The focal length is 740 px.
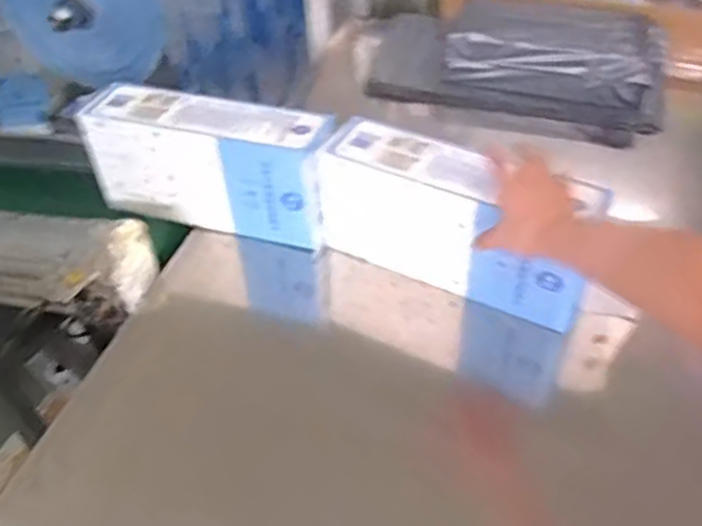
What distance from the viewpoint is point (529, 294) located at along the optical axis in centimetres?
84.8

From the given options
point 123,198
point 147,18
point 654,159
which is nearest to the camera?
point 123,198

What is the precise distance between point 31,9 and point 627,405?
1531mm

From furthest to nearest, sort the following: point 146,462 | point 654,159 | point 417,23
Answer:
point 417,23 > point 654,159 > point 146,462

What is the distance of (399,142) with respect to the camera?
87.6 cm

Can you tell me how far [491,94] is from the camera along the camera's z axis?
1187mm

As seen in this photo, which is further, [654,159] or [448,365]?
[654,159]

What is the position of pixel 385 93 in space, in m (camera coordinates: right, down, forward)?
(0.057, -0.280, 1.218)

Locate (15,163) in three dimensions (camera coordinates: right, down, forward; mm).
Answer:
(-529, -157, 1160)

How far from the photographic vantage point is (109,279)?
2.911ft

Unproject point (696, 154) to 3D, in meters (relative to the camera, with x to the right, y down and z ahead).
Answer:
(0.545, -0.171, 1.159)

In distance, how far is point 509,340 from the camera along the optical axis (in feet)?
2.982

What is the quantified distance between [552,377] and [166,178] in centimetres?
54.3

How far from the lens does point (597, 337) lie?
36.92 inches

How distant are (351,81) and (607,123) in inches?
27.50

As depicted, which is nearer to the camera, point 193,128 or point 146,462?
point 146,462

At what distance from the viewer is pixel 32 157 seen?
3.765ft

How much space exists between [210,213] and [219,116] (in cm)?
13.1

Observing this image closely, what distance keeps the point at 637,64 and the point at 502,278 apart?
508mm

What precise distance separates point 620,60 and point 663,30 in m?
0.197

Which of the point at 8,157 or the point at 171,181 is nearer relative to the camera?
the point at 171,181

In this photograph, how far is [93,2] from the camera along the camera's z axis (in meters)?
1.703

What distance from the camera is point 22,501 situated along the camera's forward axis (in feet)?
2.309
